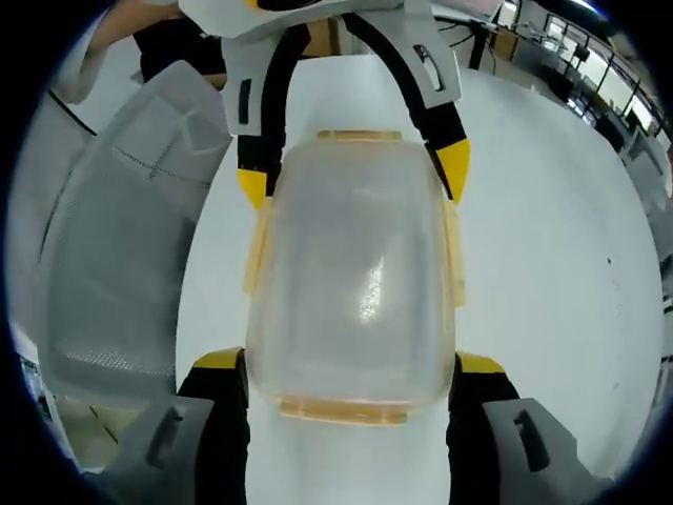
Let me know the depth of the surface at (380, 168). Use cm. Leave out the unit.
16.4
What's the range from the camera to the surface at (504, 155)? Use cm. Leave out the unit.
22.0
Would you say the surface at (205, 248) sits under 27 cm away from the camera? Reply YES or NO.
YES.
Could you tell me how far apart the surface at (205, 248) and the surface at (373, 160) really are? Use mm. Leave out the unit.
187
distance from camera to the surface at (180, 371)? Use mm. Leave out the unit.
159
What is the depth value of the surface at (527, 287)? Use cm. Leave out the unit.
16.2
